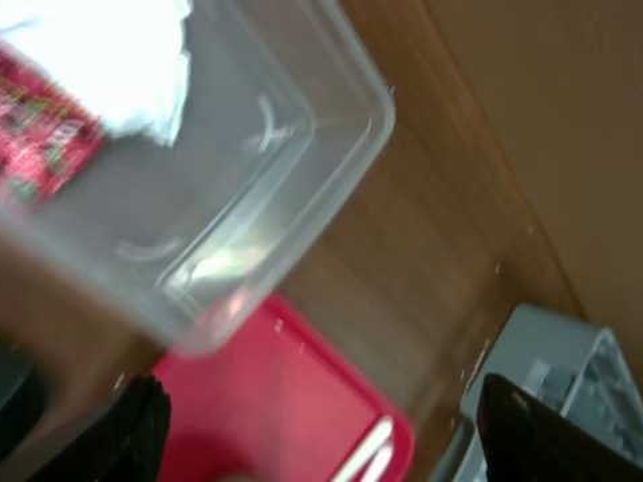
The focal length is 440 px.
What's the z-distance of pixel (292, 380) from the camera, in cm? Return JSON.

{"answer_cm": 37.1}

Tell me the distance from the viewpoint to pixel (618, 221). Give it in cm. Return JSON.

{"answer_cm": 47.2}

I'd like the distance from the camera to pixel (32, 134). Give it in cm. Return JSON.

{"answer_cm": 23.2}

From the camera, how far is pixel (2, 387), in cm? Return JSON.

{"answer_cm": 25.4}

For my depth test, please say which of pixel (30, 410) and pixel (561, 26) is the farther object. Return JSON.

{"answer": "pixel (561, 26)"}

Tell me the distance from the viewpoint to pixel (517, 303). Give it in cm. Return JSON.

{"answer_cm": 56.3}

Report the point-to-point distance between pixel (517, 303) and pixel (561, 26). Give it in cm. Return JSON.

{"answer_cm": 34.4}

